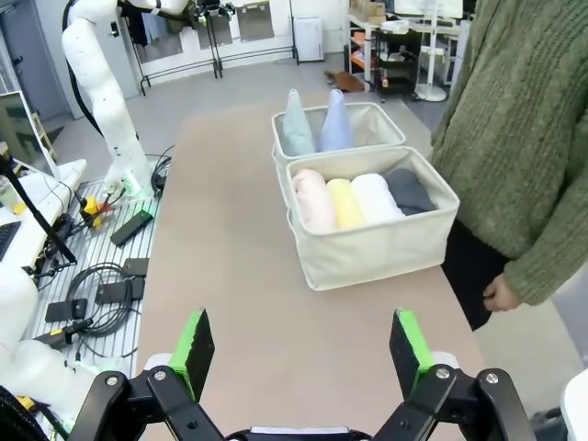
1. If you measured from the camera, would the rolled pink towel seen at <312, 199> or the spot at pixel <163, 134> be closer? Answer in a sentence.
It's the rolled pink towel seen at <312, 199>.
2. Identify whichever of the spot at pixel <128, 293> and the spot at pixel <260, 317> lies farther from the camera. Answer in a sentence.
I think the spot at pixel <128, 293>.
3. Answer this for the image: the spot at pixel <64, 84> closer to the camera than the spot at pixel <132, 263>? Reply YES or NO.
NO
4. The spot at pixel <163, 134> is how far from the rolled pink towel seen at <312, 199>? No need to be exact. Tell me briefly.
Around 287 cm.
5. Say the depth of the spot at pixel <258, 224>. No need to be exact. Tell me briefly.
Depth: 74 cm.
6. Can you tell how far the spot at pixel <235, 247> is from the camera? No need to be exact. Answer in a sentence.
I'd estimate 70 cm.
